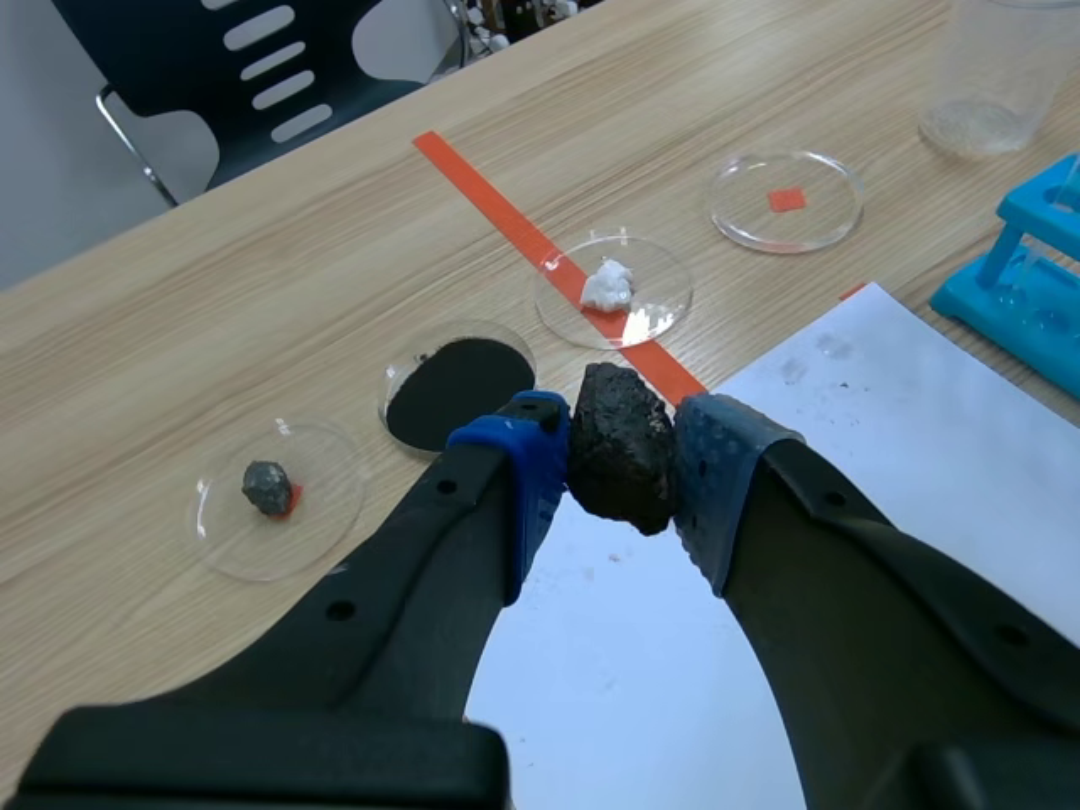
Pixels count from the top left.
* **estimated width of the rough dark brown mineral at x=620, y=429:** 2.1 centimeters.
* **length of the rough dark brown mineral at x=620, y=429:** 3.5 centimeters.
